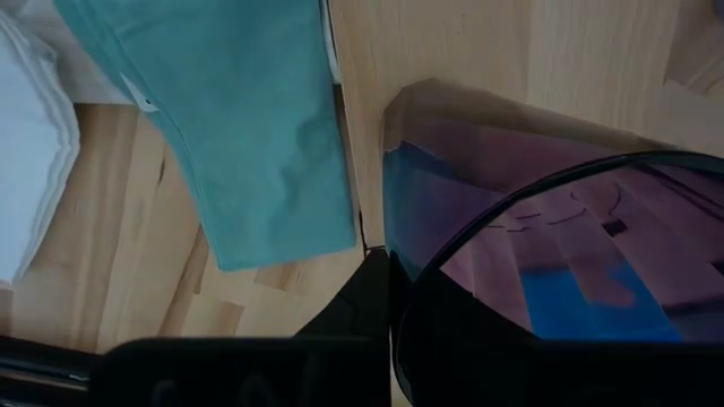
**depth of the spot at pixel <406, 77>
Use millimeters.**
approx. 216 millimeters

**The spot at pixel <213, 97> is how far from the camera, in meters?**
approx. 0.23 meters

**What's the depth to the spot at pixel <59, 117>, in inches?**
approx. 9 inches

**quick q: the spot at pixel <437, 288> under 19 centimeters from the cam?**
yes

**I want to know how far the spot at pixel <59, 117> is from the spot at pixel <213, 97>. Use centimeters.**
approx. 9 centimeters

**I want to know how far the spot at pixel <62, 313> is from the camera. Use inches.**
approx. 13 inches

